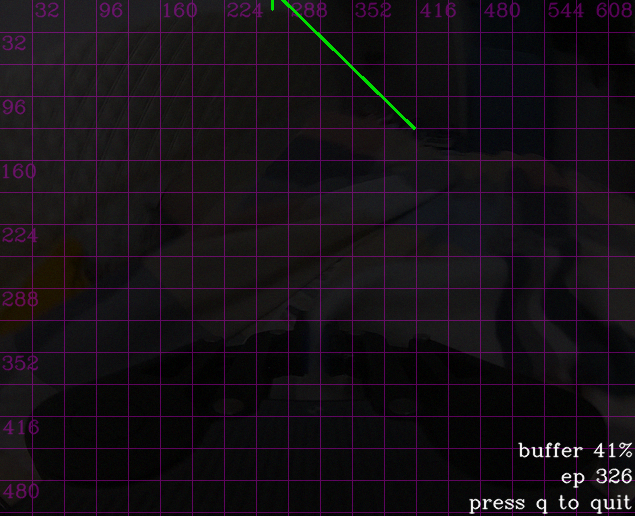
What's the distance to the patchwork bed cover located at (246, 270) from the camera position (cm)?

Approx. 28.4 cm

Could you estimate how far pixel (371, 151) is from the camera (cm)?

Approx. 61.5 cm

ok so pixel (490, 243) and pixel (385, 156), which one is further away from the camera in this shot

Pixel (385, 156)

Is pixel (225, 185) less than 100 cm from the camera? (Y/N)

Y

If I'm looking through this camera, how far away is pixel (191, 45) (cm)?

Approx. 55.0 cm

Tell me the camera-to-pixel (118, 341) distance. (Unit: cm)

Approx. 20.4 cm

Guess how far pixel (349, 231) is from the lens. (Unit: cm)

Approx. 36.4 cm

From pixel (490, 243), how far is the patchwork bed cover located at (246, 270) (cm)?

Approx. 34.3 cm

